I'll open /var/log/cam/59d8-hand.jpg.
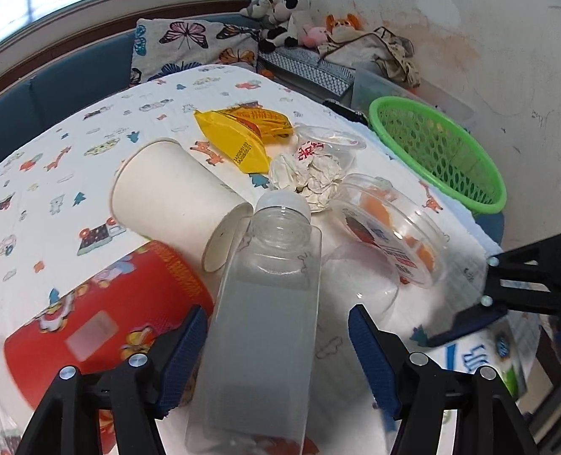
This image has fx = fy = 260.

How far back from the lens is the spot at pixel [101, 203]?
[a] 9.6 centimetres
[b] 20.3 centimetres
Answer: [b] 20.3 centimetres
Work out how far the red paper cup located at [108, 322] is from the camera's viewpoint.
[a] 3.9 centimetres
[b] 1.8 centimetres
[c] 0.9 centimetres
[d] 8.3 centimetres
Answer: [d] 8.3 centimetres
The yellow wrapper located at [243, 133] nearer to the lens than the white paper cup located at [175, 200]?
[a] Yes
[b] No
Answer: [b] No
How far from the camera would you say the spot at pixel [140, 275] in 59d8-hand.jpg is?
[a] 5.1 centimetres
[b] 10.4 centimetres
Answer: [b] 10.4 centimetres
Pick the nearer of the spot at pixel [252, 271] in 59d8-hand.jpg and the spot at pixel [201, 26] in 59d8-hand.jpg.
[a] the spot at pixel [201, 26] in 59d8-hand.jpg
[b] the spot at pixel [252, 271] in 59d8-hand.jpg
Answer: [b] the spot at pixel [252, 271] in 59d8-hand.jpg
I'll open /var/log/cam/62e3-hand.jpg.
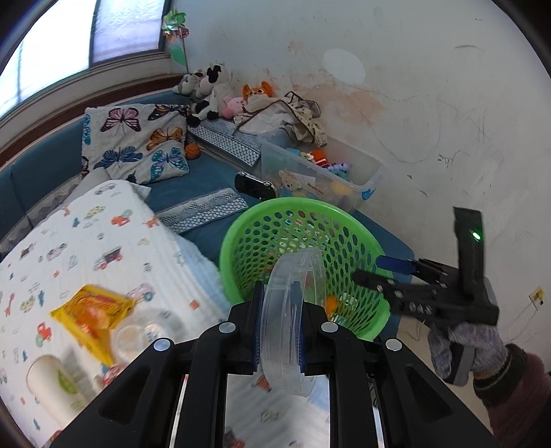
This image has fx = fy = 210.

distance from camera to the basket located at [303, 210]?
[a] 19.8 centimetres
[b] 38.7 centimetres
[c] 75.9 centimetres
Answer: [b] 38.7 centimetres
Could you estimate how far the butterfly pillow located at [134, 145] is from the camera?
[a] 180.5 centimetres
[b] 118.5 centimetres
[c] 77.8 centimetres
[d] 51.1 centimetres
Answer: [c] 77.8 centimetres
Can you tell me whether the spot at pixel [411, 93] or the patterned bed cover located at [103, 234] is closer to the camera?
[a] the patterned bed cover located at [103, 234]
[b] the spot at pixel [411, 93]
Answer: [a] the patterned bed cover located at [103, 234]
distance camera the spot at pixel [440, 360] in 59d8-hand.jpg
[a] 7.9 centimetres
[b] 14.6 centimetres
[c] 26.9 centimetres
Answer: [b] 14.6 centimetres
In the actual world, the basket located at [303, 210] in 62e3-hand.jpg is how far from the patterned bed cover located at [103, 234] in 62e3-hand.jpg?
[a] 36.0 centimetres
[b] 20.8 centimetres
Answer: [a] 36.0 centimetres
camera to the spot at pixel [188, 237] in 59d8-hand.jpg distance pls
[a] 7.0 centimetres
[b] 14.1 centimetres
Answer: [b] 14.1 centimetres
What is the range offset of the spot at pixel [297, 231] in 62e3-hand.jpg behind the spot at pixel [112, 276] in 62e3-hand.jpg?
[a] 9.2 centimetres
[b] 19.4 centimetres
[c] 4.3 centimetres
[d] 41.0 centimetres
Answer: [b] 19.4 centimetres
